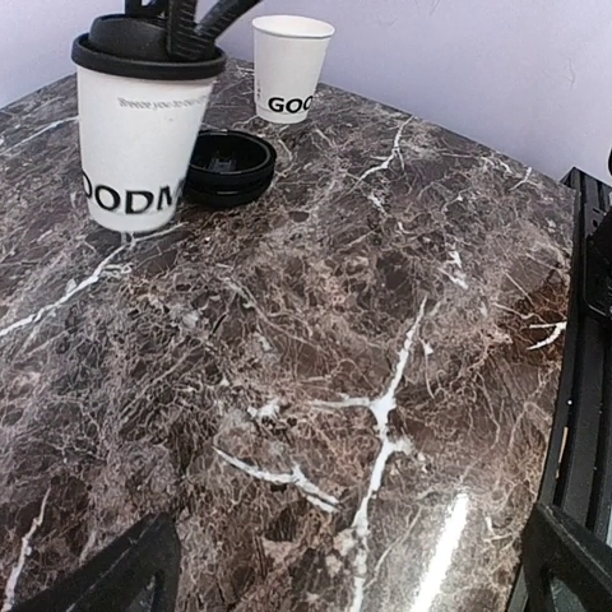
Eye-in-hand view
Tell me how the hand must move, in its own frame, to be at the cup seen at (x=292, y=43). (Unit: cm) A rough figure will do.
Answer: 5 centimeters left, 17 centimeters up and 39 centimeters forward in the gripper frame.
